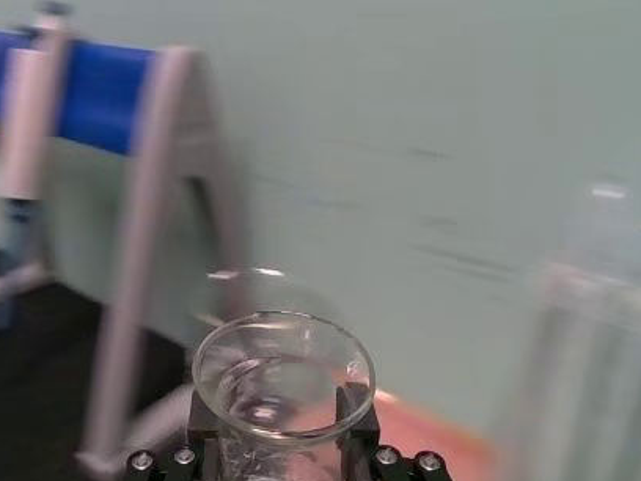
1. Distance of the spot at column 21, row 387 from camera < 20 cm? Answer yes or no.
No.
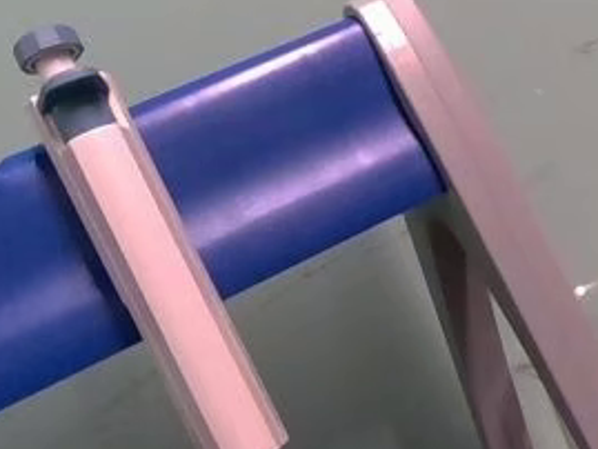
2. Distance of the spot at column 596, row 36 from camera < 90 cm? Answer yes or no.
Yes.
